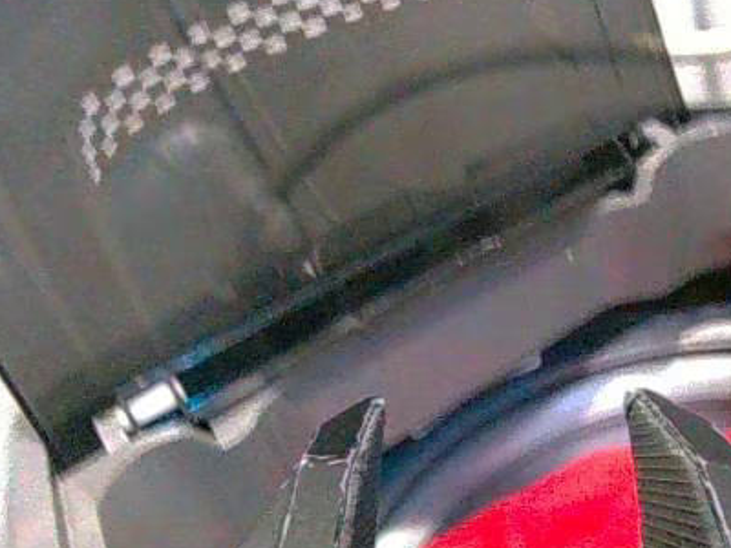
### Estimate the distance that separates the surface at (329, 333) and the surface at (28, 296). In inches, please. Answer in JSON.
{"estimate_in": 6.1}

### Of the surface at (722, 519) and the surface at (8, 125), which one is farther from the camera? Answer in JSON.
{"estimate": "surface at (8, 125)"}

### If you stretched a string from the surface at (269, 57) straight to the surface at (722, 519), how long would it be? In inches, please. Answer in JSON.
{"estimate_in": 15.2}

